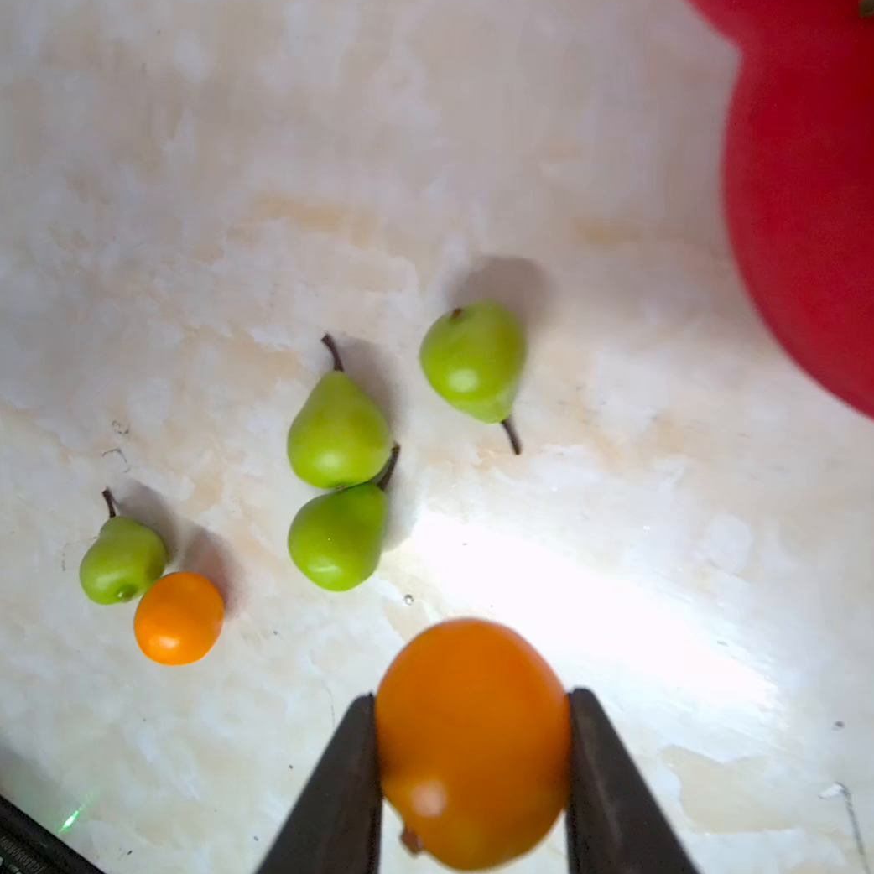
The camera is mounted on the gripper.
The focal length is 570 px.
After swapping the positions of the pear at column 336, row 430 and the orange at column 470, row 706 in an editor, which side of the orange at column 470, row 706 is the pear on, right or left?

Right

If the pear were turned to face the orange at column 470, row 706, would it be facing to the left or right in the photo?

Right

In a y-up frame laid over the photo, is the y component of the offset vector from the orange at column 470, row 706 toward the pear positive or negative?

Positive

